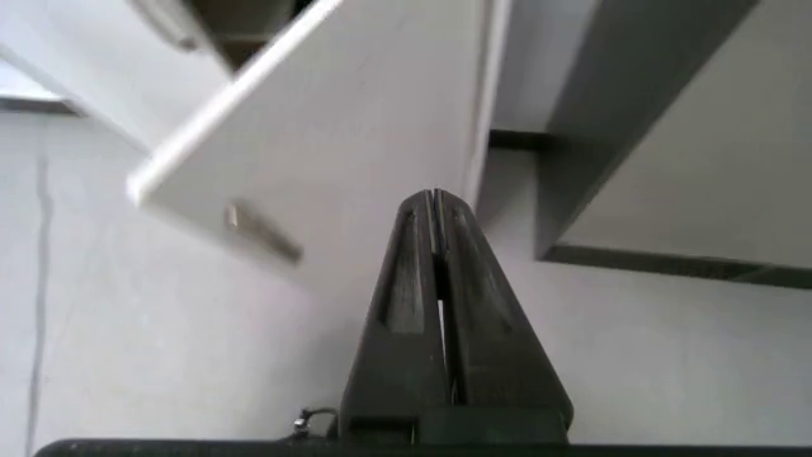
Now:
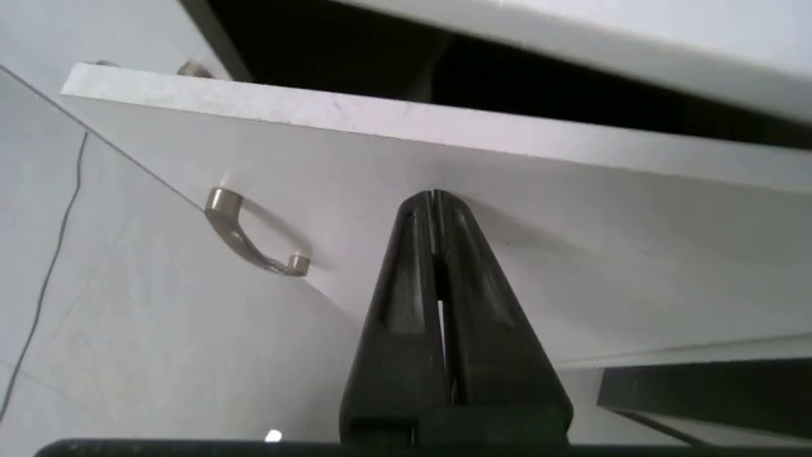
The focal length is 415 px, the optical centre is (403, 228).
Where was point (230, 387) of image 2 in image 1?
[228, 337]
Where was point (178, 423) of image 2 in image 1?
[190, 379]
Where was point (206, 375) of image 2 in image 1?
[205, 333]
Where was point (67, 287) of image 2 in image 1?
[63, 293]
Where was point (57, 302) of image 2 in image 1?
[57, 309]
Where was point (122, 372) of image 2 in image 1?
[131, 352]
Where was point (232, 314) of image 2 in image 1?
[216, 275]
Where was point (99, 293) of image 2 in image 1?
[93, 290]
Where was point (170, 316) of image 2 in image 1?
[162, 292]
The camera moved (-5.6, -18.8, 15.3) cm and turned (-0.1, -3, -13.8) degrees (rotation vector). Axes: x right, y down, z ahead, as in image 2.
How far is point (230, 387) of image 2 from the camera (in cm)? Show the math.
In image 1: (228, 337)
Lens distortion: small
Without the rotation = (228, 337) rotated by (0.1, 3, 13.8) degrees = (233, 293)
Shift in y = 293 - 387 = -94 px
Pixels from centre = 293 - 228 = 65 px
Depth = (focal length · move down - pixels from centre · move ahead) / shift = (415 · (-18.8) - 65 · 15.3) / (-94) = (-7802 - 994.5) / (-94) = -8796.5 / (-94) = 93.6 cm
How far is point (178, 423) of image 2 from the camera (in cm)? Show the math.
In image 1: (190, 379)
Lens distortion: small
Without the rotation = (190, 379) rotated by (0.1, 3, 13.8) degrees = (188, 323)
Shift in y = 323 - 423 = -100 px
Pixels from centre = 323 - 228 = 95 px
Depth = (focal length · move down - pixels from centre · move ahead) / shift = (415 · (-18.8) - 95 · 15.3) / (-100) = (-7802 - 1453.5) / (-100) = -9255.5 / (-100) = 92.6 cm
